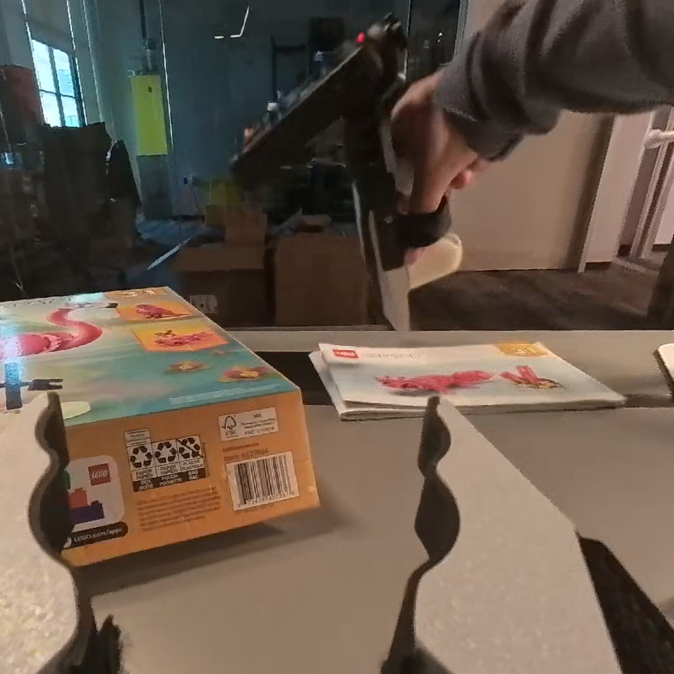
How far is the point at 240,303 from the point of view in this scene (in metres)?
3.071

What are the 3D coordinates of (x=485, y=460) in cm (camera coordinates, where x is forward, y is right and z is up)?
(10.9, 2.8, -2.5)

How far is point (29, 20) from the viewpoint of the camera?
522.9 centimetres

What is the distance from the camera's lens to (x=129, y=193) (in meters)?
4.657

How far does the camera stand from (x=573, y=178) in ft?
13.663

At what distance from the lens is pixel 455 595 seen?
7.6 cm

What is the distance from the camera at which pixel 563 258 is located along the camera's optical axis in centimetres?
432.2

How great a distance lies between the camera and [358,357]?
480 millimetres

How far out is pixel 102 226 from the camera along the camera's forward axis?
371.4cm

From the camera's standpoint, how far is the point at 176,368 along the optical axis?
0.284 metres

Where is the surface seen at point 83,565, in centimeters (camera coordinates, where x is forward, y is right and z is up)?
(22.2, -11.5, -10.3)

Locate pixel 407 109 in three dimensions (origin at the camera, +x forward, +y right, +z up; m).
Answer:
(0.418, 0.041, 0.143)
